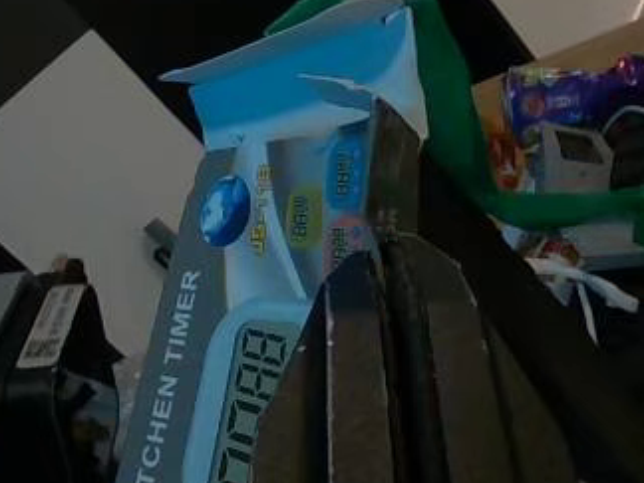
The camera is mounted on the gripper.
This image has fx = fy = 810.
**Give me the depth of point (354,229). Tell me briefly.**
Close to 12.6 cm.

**Is it more than 5.5 cm from the camera to point (332,321)? True or false?**
true

**point (581,98) vs point (372,358), which is further away
Tell me briefly.**
Point (581,98) sits farther back.

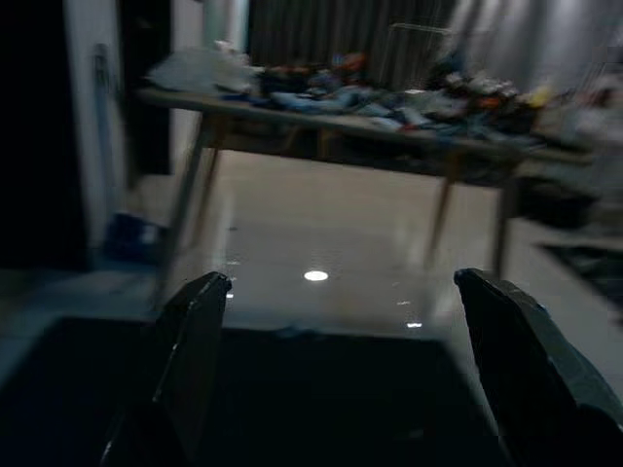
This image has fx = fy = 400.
**Give me the depth of point (518,300). Tell me briefly.**
Close to 8.4 cm.

**Is it more than 200 cm from the camera to point (370,127)? True or false?**
false

